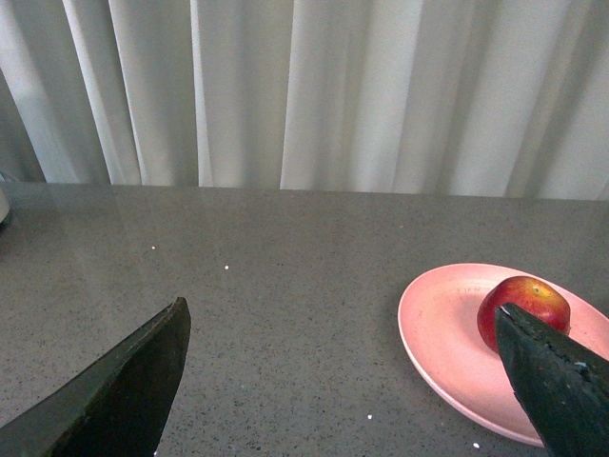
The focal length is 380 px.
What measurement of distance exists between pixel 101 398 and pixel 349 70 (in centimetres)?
63.2

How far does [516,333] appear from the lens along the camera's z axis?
0.296 feet

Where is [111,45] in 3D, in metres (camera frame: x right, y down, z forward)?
(-0.303, -0.298, 0.593)

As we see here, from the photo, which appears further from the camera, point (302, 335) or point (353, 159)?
point (353, 159)

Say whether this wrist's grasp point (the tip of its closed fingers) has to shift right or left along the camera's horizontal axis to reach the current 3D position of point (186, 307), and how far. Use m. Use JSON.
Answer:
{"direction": "left", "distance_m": 0.040}

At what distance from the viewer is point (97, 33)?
0.575 metres

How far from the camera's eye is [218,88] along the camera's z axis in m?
0.609

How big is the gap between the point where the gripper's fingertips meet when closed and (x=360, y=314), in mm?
348

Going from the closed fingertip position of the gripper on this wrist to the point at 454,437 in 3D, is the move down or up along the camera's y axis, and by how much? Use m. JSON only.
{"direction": "down", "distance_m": 0.150}

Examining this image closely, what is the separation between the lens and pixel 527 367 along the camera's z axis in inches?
3.40

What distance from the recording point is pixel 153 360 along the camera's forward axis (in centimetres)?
8.1

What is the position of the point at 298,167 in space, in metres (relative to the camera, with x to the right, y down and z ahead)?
(-0.010, -0.122, 0.694)

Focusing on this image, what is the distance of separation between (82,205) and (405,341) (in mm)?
599

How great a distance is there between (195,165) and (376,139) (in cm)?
34.3

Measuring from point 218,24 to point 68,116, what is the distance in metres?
0.332

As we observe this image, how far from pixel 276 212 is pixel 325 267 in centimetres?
17.3

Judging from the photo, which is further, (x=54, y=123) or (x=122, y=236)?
(x=54, y=123)

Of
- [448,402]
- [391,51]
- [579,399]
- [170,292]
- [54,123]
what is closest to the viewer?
[579,399]

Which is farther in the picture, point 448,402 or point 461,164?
point 461,164

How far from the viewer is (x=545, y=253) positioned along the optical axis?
1.791 feet

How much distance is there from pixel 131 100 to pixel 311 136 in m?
0.304

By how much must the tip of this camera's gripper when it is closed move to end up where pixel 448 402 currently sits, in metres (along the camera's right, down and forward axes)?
(0.114, 0.122, 0.219)

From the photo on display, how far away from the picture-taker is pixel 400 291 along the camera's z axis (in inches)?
18.62

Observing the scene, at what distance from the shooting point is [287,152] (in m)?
0.676

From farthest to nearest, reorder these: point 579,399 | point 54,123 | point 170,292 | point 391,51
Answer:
point 54,123 → point 391,51 → point 170,292 → point 579,399

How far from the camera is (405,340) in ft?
1.209

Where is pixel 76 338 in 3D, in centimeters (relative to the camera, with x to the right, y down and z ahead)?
(-24.5, 11.3, 40.6)
